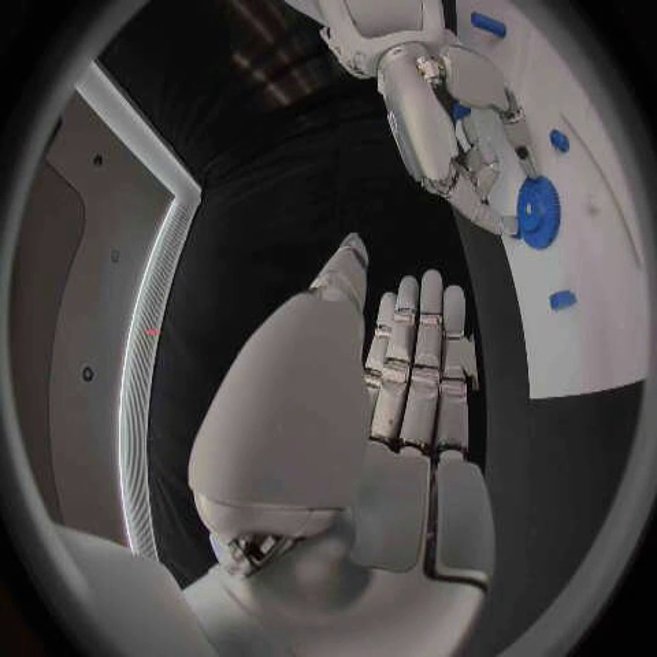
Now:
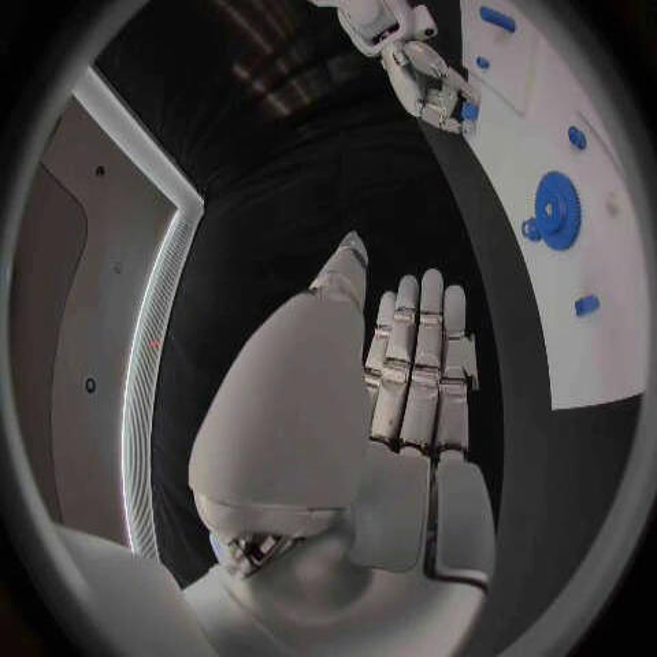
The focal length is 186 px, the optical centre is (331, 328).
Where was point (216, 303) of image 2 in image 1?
[214, 291]
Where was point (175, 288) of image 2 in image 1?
[173, 275]
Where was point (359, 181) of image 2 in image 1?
[357, 174]
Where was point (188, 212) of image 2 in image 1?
[185, 200]
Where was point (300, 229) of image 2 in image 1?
[298, 220]
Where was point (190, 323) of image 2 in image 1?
[188, 311]
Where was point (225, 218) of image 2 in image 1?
[223, 206]
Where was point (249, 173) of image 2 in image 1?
[248, 162]
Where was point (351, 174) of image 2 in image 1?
[349, 167]
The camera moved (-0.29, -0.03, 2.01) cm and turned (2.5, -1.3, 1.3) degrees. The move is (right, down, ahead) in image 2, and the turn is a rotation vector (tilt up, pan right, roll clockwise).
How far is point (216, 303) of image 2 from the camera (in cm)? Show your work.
Match in image 1: (214, 291)
Lens distortion: too large to triangulate
Depth ~ 91.2 cm
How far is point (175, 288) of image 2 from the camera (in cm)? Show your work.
Match in image 1: (173, 275)
Lens distortion: too large to triangulate
Depth ~ 117.6 cm
